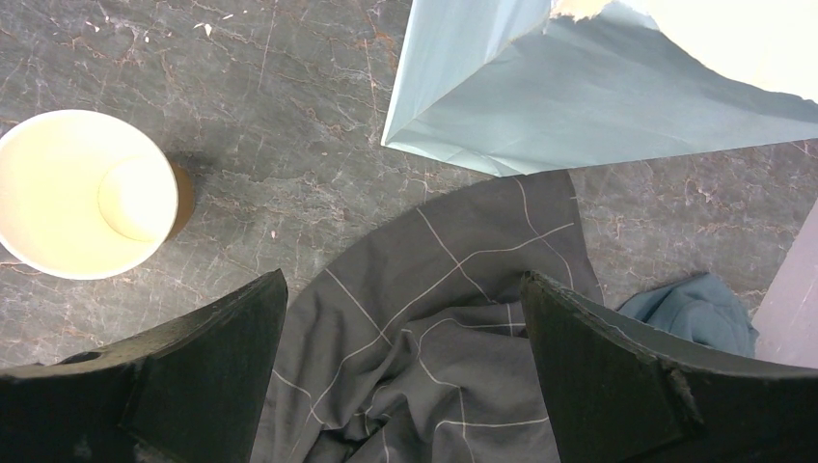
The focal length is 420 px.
fingertip-to-cup at pixel x=89, y=185 distance: 25.1 cm
the blue cloth at pixel x=694, y=309 vs the dark cloth at pixel x=404, y=385 closer to fingers: The dark cloth
